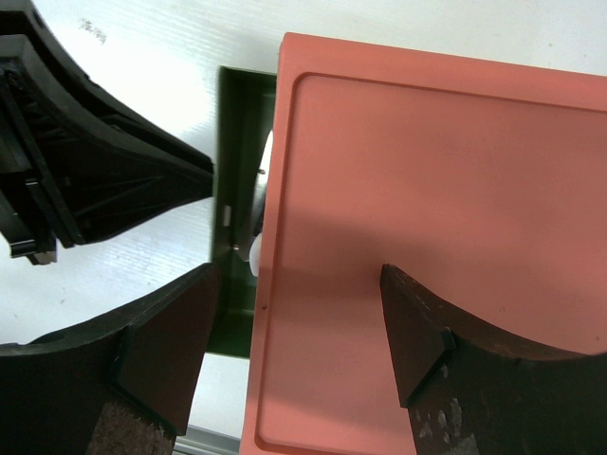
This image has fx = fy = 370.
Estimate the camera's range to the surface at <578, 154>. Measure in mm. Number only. 137
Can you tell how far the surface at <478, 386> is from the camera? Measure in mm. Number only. 61
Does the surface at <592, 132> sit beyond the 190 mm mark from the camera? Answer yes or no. No.
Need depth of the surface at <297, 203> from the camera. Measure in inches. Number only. 5.8
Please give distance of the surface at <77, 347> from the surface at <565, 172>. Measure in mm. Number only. 161
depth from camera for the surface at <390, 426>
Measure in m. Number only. 0.166
